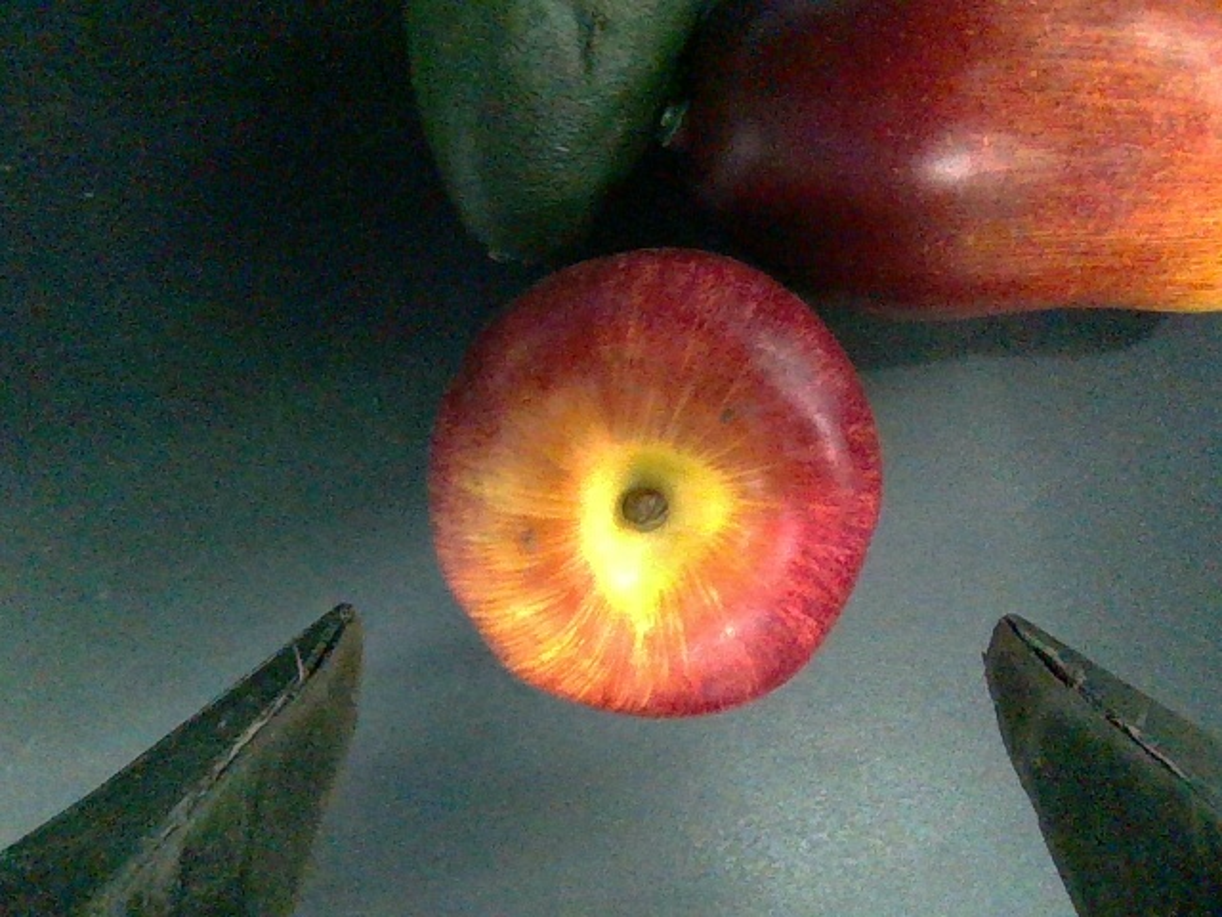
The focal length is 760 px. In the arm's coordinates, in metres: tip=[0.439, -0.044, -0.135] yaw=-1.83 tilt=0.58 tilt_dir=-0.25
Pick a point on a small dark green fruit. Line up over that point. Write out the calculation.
Small dark green fruit: at (545, 115)
Where the gripper would land: (664, 625)
Gap right in the image: about -0.020 m
Gap up in the image: about 0.082 m
Image right, in the arm's axes = (cos(yaw), sin(yaw)) = (cos(-1.83), sin(-1.83)) = (-0.256, -0.967)
Image up, in the arm's axes = (-sin(yaw), cos(yaw)) = (0.967, -0.256)
Move = gap right * image right + gap up * image up = -0.020 * (-0.256, -0.967) + 0.082 * (0.967, -0.256) = (0.084, -0.002) m
New position = tip + move = (0.439, -0.044) + (0.084, -0.002) = (0.523, -0.046) m
Distance to move = sqrt(0.084^2 + (-0.002)^2) = 0.084 m
Lined up to begin with (within 0.02 m)? 0.084 >= 0.02, so no
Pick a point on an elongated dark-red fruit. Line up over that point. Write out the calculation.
Elongated dark-red fruit: at (974, 155)
Where the gripper would land: (664, 625)
Gap right in the image: about 0.047 m
Gap up in the image: about 0.071 m
Image right, in the arm's axes = (cos(yaw), sin(yaw)) = (cos(-1.83), sin(-1.83)) = (-0.256, -0.967)
Image up, in the arm's axes = (-sin(yaw), cos(yaw)) = (0.967, -0.256)
Move = gap right * image right + gap up * image up = 0.047 * (-0.256, -0.967) + 0.071 * (0.967, -0.256) = (0.057, -0.064) m
New position = tip + move = (0.439, -0.044) + (0.057, -0.064) = (0.496, -0.108) m
Distance to move = sqrt(0.057^2 + (-0.064)^2) = 0.086 m
Lined up to begin with (within 0.02 m)? 0.086 >= 0.02, so no
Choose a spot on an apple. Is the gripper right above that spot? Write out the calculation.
Apple: at (653, 484)
Where the gripper would land: (664, 625)
Gap right in the image: about -0.001 m
Gap up in the image: about 0.020 m
Image right, in the arm's axes = (cos(yaw), sin(yaw)) = (cos(-1.83), sin(-1.83)) = (-0.256, -0.967)
Image up, in the arm's axes = (-sin(yaw), cos(yaw)) = (0.967, -0.256)
Move = gap right * image right + gap up * image up = -0.001 * (-0.256, -0.967) + 0.020 * (0.967, -0.256) = (0.020, -0.004) m
New position = tip + move = (0.439, -0.044) + (0.020, -0.004) = (0.459, -0.048) m
Distance to move = sqrt(0.020^2 + (-0.004)^2) = 0.02040 m
Lined up (within 0.02 m)? 0.02040 >= 0.02, so no
